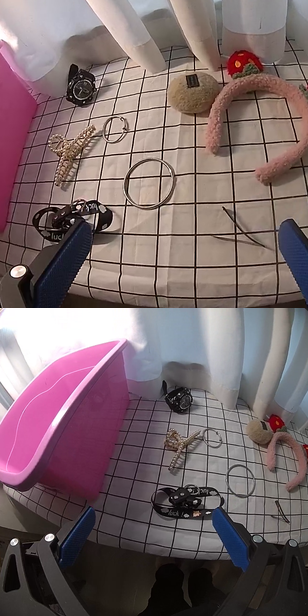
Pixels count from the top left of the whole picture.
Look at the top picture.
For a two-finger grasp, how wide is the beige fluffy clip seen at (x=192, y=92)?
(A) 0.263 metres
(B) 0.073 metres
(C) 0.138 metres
B
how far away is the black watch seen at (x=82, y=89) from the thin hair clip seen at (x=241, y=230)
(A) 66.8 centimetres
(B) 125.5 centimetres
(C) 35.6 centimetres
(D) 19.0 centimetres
C
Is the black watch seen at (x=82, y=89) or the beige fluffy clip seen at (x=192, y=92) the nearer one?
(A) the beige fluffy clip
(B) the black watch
A
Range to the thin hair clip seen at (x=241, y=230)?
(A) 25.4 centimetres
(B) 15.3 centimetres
A
